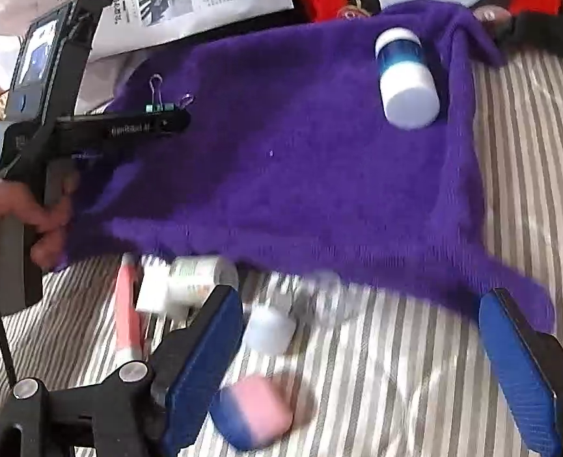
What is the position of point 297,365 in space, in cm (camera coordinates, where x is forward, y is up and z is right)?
(20.1, -7.1, 0.6)

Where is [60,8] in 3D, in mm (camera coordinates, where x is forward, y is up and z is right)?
(219, 143, -163)

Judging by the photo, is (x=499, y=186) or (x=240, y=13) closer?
(x=499, y=186)

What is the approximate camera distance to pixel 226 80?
1.190 feet

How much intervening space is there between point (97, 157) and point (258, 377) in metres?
0.264

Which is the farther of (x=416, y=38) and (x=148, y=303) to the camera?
(x=416, y=38)

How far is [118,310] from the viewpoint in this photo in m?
0.256

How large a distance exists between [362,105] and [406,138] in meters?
0.050

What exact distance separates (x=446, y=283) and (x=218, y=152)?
0.208 metres

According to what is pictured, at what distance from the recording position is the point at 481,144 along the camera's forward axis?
22.7 centimetres

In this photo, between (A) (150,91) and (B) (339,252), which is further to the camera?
(A) (150,91)

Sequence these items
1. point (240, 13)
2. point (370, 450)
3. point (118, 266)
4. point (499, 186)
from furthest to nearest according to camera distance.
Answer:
point (240, 13) > point (118, 266) > point (499, 186) > point (370, 450)

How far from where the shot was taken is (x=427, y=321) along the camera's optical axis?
0.605 ft

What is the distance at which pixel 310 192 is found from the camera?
0.830ft

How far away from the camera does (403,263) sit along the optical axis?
0.559 ft

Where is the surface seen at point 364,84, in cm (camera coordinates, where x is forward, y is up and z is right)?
(29.1, 11.1, 6.2)

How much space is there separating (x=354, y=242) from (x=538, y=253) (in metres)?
0.098

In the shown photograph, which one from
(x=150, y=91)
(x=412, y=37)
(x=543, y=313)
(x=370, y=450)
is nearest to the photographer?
(x=543, y=313)

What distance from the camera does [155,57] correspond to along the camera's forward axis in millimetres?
394

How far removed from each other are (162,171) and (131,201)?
0.037 metres

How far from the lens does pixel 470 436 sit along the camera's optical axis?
14.7 centimetres

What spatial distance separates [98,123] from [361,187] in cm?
17.5

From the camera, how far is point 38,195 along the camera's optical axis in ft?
0.793
